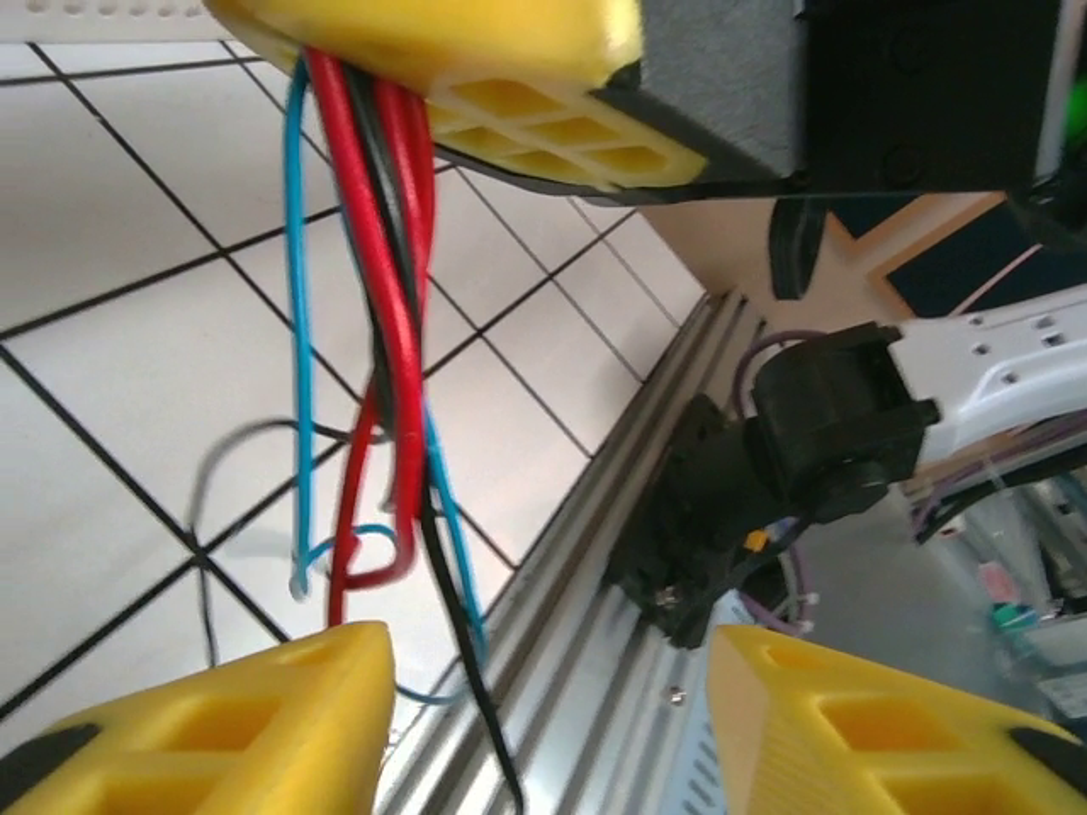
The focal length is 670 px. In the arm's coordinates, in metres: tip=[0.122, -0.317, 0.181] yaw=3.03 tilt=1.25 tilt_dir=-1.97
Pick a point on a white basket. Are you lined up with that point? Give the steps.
White basket: at (46, 29)
Where the gripper would land if lowered straight down: (180, 809)
Error right in the image ≈ -0.151 m
Error up in the image ≈ 0.276 m
Image right, in the arm's axes = (cos(yaw), sin(yaw)) = (cos(3.03), sin(3.03)) = (-0.994, 0.111)
Image up, in the arm's axes = (-sin(yaw), cos(yaw)) = (-0.111, -0.994)
Move = error right · image right + error up · image up = -0.151 · (-0.994, 0.111) + 0.276 · (-0.111, -0.994) = (0.119, -0.291) m
New position = tip + move = (0.122, -0.317) + (0.119, -0.291) = (0.241, -0.608) m
Length of the move = √(0.119² + (-0.291)²) = 0.314 m
Lined up (within 0.02 m)? 0.314 ≥ 0.02, so no
